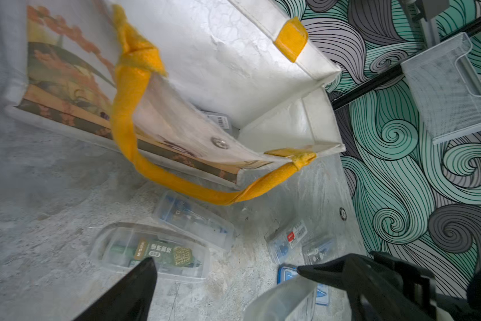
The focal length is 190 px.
- What move do the gripper fingers need, in their own frame, to reach the canvas bag @ <217, 52>?
- 0.042 m to the left / 0.084 m up / 0.208 m forward
